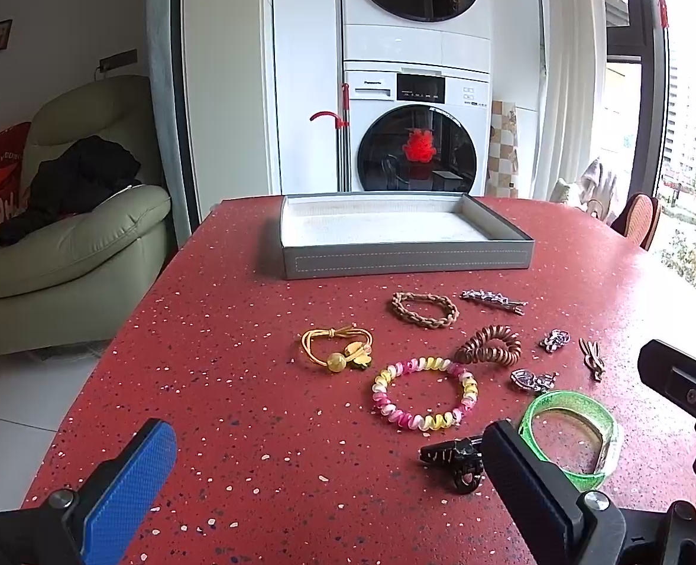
<question>Looking at this photo, what's the depth of pixel column 164, row 547? Report lengths in mm.</question>
<answer>129 mm</answer>
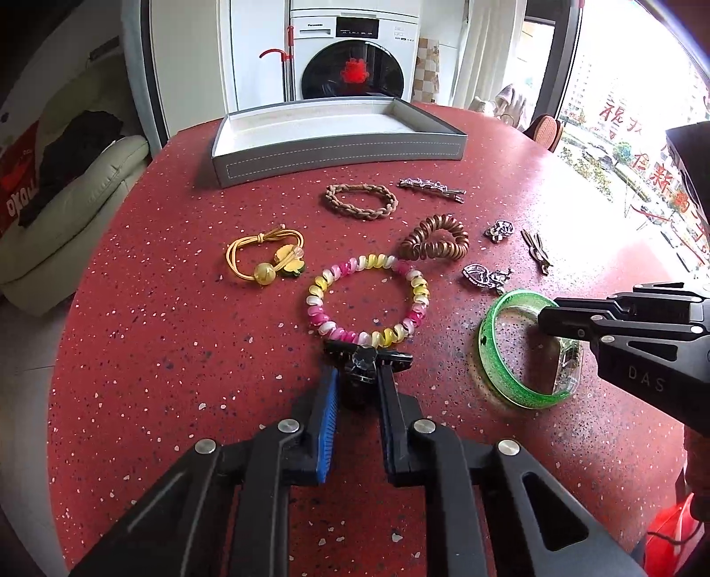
<question>Looking at this photo, what's the depth of pixel column 181, row 372? Report lengths in mm.</question>
<answer>127 mm</answer>
